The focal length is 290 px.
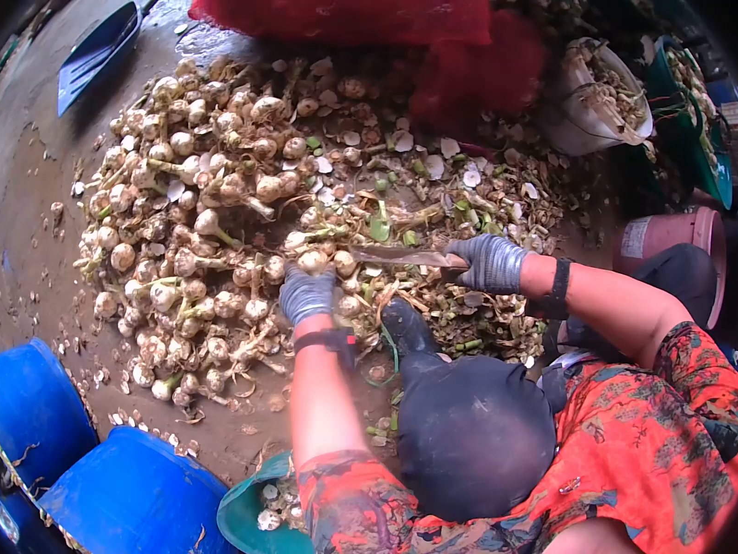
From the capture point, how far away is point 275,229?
54.0 centimetres

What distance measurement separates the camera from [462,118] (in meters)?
0.521

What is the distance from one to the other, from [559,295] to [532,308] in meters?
0.065

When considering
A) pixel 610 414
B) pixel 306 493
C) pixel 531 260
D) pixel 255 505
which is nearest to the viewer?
pixel 610 414

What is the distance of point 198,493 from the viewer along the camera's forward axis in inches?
18.36

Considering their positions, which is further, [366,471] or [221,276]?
[221,276]

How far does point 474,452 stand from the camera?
15.4cm

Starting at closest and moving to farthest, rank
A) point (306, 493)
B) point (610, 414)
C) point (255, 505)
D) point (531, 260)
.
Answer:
point (610, 414) < point (306, 493) < point (531, 260) < point (255, 505)

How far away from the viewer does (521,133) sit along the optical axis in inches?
21.49

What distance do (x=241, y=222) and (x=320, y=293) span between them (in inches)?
8.72

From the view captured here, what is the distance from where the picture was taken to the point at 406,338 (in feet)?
1.780

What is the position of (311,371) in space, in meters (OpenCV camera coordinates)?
(-0.076, 0.124, 0.356)

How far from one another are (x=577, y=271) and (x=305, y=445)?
1.319 feet

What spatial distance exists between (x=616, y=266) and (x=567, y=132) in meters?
0.418

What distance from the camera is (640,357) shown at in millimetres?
229

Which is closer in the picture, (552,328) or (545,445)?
(545,445)

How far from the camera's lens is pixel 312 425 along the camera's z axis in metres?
0.298

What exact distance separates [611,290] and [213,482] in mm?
947

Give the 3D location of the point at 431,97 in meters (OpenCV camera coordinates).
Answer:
(0.126, -0.355, 0.473)

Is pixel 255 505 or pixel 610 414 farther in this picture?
pixel 255 505

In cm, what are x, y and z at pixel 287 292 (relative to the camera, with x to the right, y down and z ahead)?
(-13.4, 2.5, 45.7)

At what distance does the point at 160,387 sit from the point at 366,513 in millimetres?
583

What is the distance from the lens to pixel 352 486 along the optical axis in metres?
0.228
